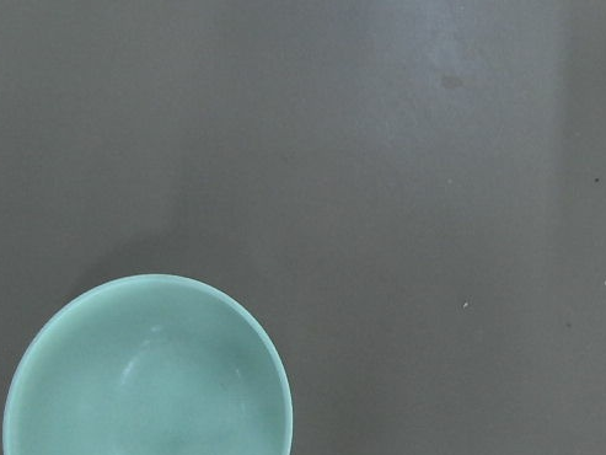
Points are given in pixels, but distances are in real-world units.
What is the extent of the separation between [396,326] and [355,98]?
5.46 inches

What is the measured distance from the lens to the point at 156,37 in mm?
359

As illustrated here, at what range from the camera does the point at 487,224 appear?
330mm

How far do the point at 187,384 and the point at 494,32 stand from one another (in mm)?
280

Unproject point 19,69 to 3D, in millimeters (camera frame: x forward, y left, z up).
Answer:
(360, 179, 100)

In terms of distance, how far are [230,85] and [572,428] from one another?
0.916ft

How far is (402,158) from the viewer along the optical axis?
339 mm

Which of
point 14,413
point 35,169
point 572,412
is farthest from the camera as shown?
point 35,169

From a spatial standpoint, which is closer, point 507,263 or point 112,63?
point 507,263

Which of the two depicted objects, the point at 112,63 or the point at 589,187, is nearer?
the point at 589,187

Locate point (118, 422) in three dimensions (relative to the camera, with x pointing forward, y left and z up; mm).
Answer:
(314, 99, -105)

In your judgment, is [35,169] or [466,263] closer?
[466,263]

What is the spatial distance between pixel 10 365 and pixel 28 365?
66 mm

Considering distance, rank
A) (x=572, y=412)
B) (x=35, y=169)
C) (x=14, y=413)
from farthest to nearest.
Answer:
1. (x=35, y=169)
2. (x=572, y=412)
3. (x=14, y=413)

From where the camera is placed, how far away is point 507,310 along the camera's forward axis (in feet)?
1.06

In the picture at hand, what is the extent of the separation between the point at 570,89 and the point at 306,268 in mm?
195

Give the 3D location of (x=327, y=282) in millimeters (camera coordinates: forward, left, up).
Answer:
(330, -14, -32)

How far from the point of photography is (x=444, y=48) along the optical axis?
1.144 ft

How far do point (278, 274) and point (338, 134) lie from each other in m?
0.09

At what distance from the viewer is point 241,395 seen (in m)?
0.31

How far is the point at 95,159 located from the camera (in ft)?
1.14

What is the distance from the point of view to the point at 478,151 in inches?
13.28

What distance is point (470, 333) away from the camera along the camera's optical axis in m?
0.32
